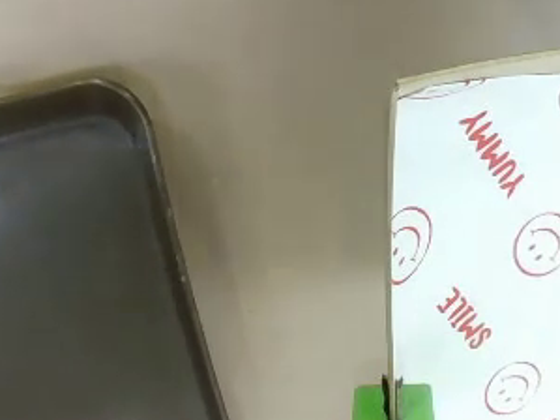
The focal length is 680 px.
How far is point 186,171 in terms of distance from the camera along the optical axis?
362mm

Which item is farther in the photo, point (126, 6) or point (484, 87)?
point (126, 6)

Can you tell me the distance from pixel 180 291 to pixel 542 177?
0.899ft

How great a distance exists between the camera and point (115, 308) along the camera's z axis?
1.259ft

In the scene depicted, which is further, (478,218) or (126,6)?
(126,6)

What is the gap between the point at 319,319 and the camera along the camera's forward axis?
382 mm

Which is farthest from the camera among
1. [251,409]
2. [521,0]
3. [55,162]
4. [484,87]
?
[251,409]

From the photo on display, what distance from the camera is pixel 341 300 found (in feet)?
1.239

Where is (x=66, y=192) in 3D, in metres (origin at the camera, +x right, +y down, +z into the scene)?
(-0.119, -0.010, 0.367)

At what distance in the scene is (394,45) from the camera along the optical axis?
33.7 centimetres

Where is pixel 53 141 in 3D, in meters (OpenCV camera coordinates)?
(-0.125, -0.037, 0.360)

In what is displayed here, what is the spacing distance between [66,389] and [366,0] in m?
0.287

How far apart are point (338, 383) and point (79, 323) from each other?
15.7 cm

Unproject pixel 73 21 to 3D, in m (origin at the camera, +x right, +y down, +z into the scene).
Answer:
(-0.112, -0.099, 0.343)

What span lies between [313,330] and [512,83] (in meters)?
0.273

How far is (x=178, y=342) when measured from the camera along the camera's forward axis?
0.387m

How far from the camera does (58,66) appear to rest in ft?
1.150

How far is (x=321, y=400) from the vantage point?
39.7 cm

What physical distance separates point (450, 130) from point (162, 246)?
0.263 meters

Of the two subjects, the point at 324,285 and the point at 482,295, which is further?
the point at 324,285

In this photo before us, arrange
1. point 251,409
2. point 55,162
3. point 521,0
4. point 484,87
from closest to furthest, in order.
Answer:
point 484,87
point 521,0
point 55,162
point 251,409

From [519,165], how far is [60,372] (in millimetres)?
342

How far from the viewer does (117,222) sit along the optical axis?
369 mm
